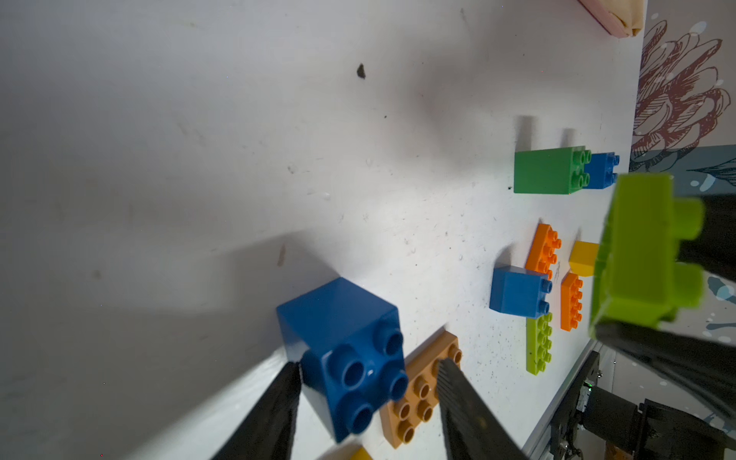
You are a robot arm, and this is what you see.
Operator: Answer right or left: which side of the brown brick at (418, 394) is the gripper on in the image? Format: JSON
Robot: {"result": "left"}
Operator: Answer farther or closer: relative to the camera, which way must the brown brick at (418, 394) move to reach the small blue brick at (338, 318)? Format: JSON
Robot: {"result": "closer"}
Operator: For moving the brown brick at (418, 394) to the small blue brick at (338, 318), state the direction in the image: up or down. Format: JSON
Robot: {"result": "up"}
